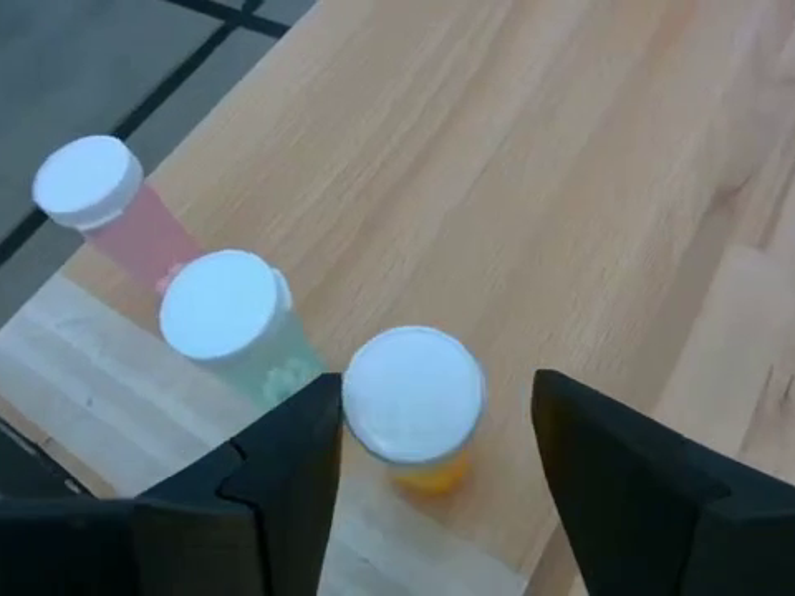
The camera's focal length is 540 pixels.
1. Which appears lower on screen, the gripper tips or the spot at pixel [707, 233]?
the gripper tips
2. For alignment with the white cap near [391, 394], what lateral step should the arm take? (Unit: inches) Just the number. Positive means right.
-0.4
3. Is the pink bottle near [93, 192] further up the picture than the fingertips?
yes
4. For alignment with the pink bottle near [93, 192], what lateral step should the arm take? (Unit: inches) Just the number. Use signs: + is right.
-3.4
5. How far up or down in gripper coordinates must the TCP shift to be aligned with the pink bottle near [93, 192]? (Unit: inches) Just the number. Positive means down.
-1.4
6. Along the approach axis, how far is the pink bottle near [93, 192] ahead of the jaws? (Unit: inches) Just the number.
1.6
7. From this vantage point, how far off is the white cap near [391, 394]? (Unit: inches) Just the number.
3.8
